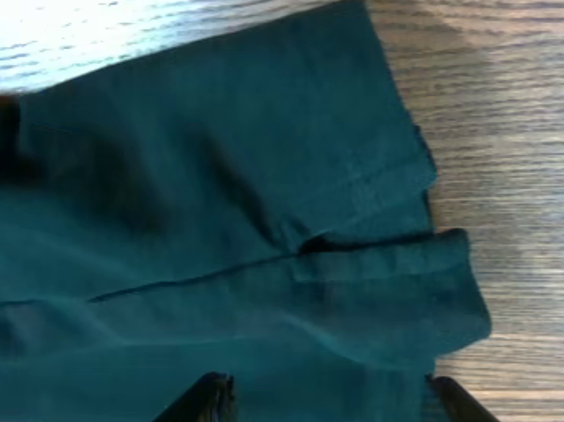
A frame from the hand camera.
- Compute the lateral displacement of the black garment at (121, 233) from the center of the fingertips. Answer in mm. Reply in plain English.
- Just about 67mm left.
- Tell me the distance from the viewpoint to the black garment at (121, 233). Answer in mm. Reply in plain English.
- Roughly 170mm from the viewpoint.
